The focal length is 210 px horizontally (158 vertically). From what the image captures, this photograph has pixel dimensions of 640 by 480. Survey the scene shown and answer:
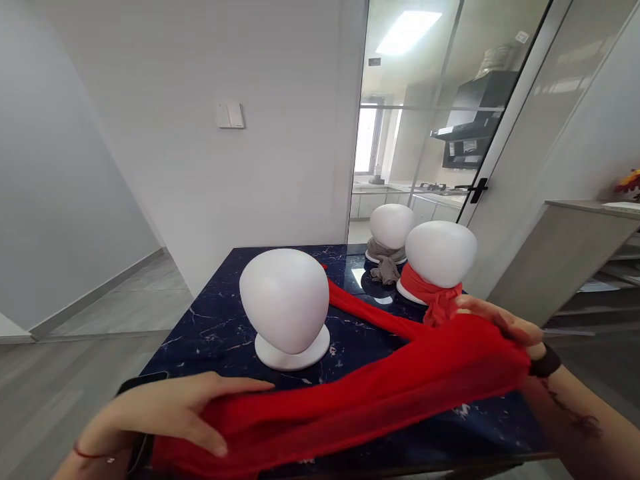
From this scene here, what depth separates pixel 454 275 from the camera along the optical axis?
19.43 inches

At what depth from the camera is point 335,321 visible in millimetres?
522

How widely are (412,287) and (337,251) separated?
0.385 m

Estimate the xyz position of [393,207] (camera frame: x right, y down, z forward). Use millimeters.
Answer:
(260, -150, 735)

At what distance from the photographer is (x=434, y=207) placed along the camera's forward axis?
2248mm

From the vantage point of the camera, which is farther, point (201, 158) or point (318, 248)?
point (318, 248)

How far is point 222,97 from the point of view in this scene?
2.064 ft

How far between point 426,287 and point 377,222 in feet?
1.101

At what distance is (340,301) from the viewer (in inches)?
22.30

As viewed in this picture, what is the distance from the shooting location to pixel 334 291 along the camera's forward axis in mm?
612

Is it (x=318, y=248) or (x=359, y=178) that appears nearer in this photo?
(x=318, y=248)

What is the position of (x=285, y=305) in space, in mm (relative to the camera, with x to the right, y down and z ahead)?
(-52, 135, 317)

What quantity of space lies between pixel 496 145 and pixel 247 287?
140.0cm

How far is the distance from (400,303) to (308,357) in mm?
314

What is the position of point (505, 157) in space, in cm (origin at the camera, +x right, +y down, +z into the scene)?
(92.4, -54.2, 104.8)

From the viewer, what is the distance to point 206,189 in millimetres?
754

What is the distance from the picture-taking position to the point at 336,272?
72.5 cm

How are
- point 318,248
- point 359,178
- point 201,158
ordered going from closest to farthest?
point 201,158 → point 318,248 → point 359,178

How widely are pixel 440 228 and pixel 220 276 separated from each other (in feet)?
2.365

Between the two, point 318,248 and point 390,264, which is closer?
point 390,264

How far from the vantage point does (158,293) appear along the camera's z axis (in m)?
1.757

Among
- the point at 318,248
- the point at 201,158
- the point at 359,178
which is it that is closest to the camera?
the point at 201,158

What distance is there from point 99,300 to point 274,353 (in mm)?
1990
